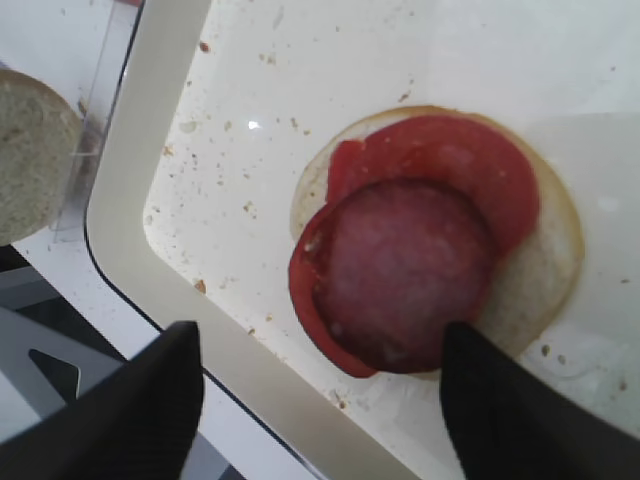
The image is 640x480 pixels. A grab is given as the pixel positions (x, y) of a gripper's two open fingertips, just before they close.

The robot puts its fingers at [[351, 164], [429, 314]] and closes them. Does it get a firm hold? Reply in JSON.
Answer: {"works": false, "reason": "too_narrow"}

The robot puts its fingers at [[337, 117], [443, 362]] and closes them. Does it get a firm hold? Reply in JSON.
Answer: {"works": true}

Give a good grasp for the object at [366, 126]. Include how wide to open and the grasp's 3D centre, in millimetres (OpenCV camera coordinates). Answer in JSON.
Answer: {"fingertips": [[350, 109], [460, 358]], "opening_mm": 90, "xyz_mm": [27, 2, 162]}

